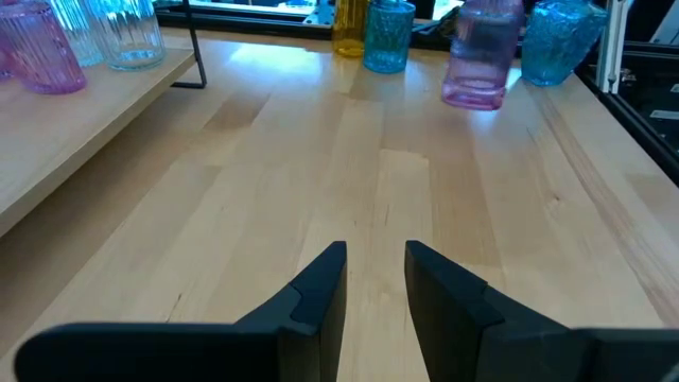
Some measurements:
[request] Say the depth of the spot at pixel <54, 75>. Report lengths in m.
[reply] 0.300
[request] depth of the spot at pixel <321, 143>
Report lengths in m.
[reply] 0.347
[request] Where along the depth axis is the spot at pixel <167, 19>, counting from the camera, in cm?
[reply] 58.8
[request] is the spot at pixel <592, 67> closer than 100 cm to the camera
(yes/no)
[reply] yes
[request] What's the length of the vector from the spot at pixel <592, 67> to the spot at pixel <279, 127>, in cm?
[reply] 46.6
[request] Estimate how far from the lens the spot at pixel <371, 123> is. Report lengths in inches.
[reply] 14.9
